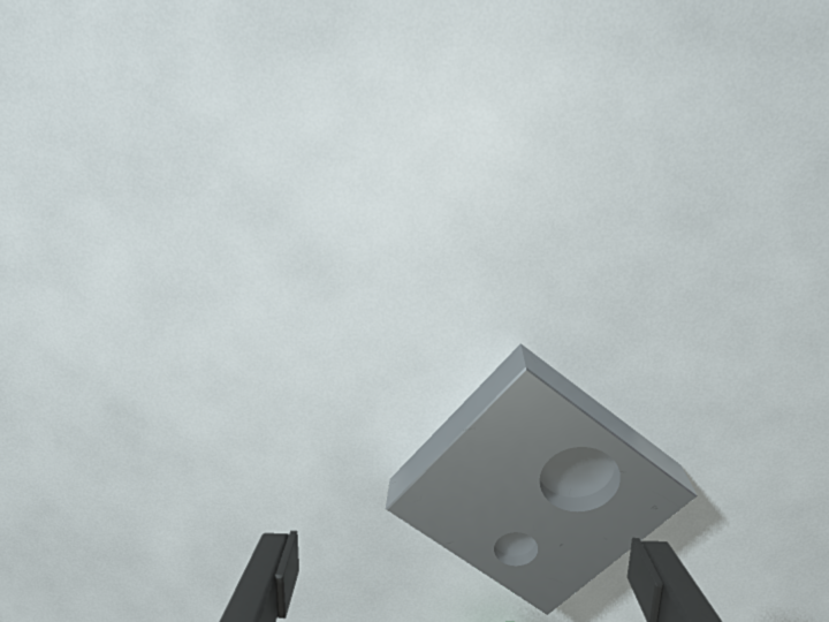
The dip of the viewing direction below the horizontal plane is 67°.
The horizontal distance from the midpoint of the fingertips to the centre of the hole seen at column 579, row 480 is 3.9 cm.
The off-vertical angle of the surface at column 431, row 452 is 0°.
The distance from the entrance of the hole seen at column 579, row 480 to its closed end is 0.7 cm.
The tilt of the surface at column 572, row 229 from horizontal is 0°.
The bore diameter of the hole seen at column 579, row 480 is 2.4 cm.
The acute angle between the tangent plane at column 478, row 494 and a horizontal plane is 0°.
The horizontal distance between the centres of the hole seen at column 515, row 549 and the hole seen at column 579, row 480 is 3.3 cm.
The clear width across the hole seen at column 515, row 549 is 1.4 cm.
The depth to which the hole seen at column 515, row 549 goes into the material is 0.4 cm.
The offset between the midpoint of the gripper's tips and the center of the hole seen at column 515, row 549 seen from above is 4.8 cm.
